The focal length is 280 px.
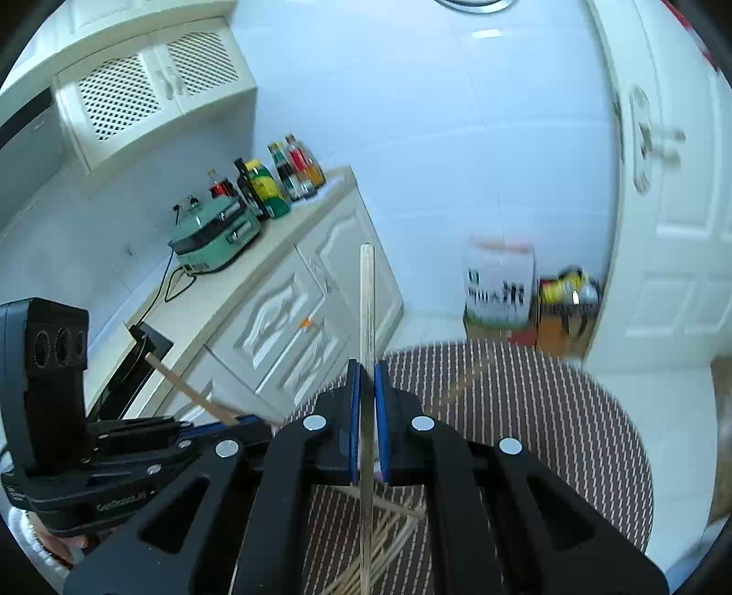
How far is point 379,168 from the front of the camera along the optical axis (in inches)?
37.03

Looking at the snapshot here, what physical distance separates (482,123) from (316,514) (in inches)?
38.12

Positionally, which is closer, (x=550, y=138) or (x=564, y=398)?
(x=564, y=398)

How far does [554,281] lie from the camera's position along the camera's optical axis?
872 millimetres

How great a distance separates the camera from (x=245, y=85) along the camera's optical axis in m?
0.800

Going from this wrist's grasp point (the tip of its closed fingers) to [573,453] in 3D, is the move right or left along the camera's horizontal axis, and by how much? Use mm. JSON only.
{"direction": "right", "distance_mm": 237}

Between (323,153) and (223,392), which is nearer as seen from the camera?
(223,392)

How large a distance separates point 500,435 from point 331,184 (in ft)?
3.213

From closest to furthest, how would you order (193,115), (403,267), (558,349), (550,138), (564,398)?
(564,398)
(550,138)
(193,115)
(558,349)
(403,267)

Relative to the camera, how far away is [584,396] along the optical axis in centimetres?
26.0

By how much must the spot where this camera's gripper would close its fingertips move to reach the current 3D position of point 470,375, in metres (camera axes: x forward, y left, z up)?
(0.233, -0.143, -0.070)

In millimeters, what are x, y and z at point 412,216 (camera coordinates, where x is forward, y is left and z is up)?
(1030, -177, 314)

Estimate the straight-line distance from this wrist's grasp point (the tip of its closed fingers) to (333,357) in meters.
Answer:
0.891

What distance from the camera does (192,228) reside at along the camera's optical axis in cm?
71.0

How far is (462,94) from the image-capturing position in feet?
2.037

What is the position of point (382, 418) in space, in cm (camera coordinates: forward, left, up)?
(8.7, -0.5, -3.9)

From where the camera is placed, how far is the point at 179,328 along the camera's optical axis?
2.040 feet

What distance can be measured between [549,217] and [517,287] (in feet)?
0.864

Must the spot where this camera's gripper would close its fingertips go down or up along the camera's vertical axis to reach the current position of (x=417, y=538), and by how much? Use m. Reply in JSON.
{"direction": "down", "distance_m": 0.227}

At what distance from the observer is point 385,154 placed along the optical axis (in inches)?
34.98

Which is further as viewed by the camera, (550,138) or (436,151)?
(436,151)

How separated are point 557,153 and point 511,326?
63.6 cm

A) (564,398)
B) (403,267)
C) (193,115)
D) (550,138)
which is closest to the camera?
(564,398)

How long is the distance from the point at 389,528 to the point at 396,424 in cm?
27.4

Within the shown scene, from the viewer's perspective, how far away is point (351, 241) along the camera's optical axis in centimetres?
103.6

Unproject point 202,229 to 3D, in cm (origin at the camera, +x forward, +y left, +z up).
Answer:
(69.7, 46.8, 19.8)

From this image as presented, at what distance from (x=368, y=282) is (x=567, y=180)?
877 millimetres
